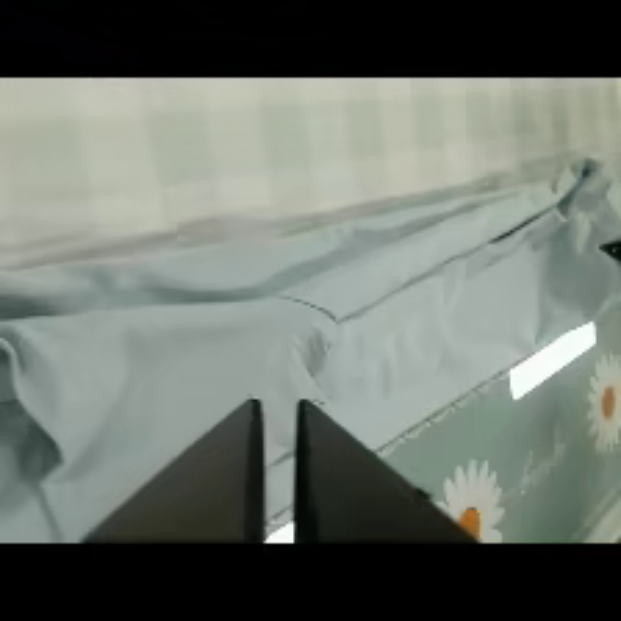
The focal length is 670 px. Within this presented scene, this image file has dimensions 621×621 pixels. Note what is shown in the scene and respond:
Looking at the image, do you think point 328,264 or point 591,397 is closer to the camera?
point 328,264

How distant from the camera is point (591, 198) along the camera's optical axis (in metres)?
0.709

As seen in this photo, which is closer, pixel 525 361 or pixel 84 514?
pixel 84 514

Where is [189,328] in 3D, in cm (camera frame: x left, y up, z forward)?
(5.2, -0.4, 35.0)

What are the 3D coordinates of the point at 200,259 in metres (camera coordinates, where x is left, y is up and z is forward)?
(0.047, 0.033, 0.356)

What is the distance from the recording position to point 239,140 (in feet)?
1.238

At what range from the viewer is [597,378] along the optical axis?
74.0 centimetres

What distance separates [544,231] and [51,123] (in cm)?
48.4

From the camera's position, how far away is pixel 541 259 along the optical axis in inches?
24.90

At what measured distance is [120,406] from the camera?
0.322 meters

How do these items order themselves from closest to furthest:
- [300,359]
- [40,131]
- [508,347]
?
1. [40,131]
2. [300,359]
3. [508,347]

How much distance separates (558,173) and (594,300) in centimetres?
15.9

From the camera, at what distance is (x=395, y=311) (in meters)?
0.474

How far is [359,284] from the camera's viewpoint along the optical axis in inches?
17.56

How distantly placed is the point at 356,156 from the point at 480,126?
0.166 meters

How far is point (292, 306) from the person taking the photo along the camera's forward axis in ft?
1.321

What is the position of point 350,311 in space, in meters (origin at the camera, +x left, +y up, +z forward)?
(-0.041, 0.006, 0.441)

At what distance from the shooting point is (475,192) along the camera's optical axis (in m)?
0.548

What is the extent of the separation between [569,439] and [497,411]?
15.9 centimetres

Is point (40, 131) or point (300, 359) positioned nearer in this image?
point (40, 131)

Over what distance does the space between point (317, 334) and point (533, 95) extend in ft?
1.184

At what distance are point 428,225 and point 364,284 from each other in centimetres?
8.8

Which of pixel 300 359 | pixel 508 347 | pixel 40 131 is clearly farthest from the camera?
pixel 508 347
